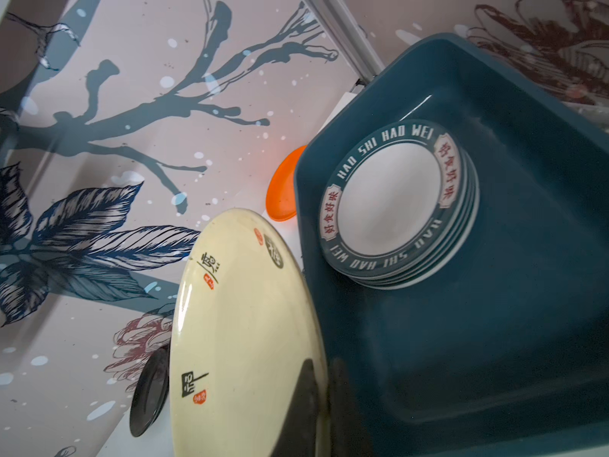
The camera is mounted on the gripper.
**Of point (272, 337) and point (451, 406), is the latter farther from the camera?**
Yep.

**When you look at this picture and think about how far things are from the camera, which would you say is nearer, point (226, 254) or point (444, 135)?**
point (226, 254)

**What is the distance between the camera and point (510, 355) in cm? Round it.**
19

**Which is nearest the camera out of point (443, 284) and point (140, 376)?**
point (443, 284)

